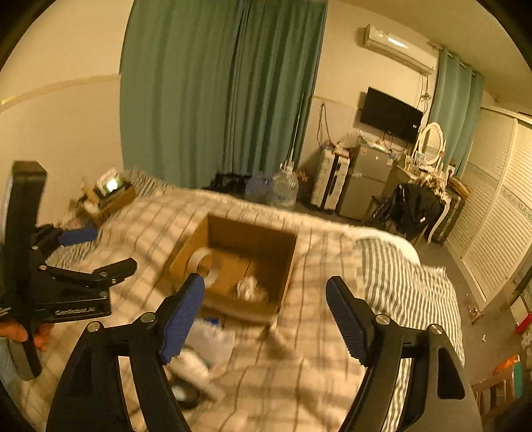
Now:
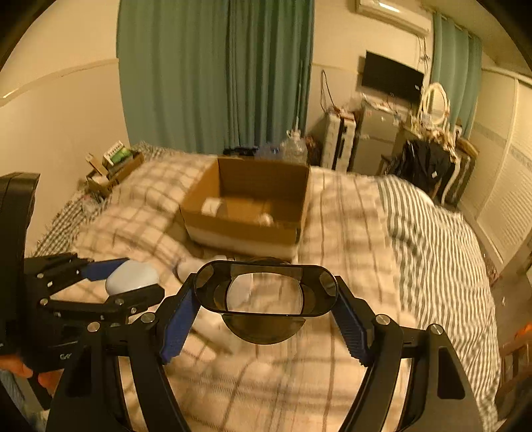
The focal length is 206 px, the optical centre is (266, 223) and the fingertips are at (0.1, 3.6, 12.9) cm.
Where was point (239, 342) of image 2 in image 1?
[221, 394]
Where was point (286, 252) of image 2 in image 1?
[266, 319]
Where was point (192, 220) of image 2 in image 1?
[178, 281]
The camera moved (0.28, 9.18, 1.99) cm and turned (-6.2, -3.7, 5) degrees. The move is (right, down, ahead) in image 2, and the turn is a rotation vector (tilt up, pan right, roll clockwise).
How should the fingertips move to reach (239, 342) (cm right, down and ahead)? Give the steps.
Same point in image 1: (221, 394)
Lens distortion: too large to triangulate
Depth by eye ≈ 23.1 cm
Right of the camera ≈ -3.4 cm
Down from the camera ≈ 15.3 cm
Offset = (right, down, depth) - fingertips = (-3.4, 15.3, 23.1) - (0.1, 3.6, 12.9) = (-3.5, 11.7, 10.2) cm
Is that point where the fingertips would close? no
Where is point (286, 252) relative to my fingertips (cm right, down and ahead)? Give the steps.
Same point in image 1: (266, 319)
Lens distortion: too large to triangulate
Depth by eye ≈ 35.8 cm
Right of the camera = (x - centre x) × depth / focal length = (286 - 266) × 35.8 / 206 = 3.5 cm
Down from the camera = (y - centre y) × depth / focal length = (252 - 223) × 35.8 / 206 = 5.0 cm
Offset = (right, down, depth) - fingertips = (3.5, 5.0, 35.8) - (0.1, 3.6, 12.9) = (3.4, 1.4, 22.9) cm
Is that point where the fingertips would close? no
